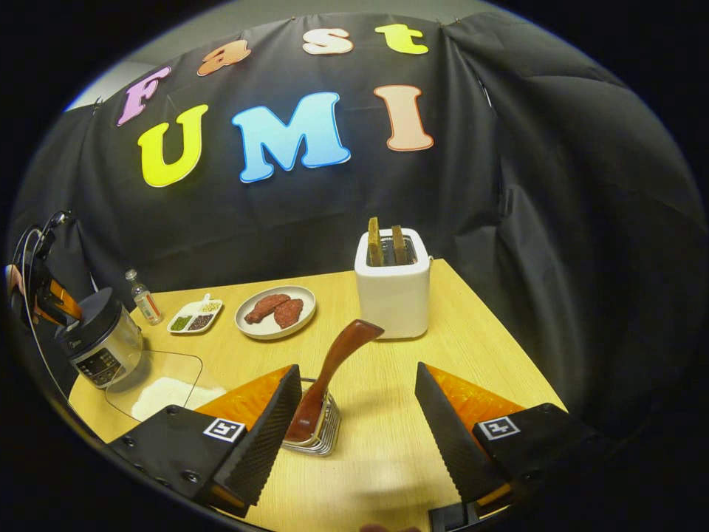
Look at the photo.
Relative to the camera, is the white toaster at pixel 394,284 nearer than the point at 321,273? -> yes
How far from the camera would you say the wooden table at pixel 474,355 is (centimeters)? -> 31.9
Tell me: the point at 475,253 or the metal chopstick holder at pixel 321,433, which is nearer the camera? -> metal chopstick holder at pixel 321,433
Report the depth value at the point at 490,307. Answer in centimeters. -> 76.2
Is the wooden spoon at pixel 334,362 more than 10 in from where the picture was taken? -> no
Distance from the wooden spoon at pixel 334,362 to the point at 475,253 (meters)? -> 0.734
